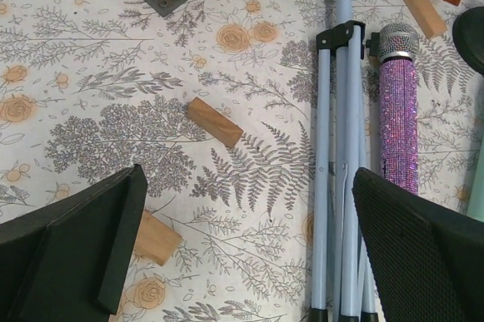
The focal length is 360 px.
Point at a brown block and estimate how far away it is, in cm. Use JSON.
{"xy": [202, 114], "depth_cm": 35.5}
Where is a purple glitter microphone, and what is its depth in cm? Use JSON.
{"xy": [399, 35], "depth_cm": 41.8}
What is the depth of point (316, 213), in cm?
35.8
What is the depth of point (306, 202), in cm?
37.5
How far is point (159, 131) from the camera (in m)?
0.371
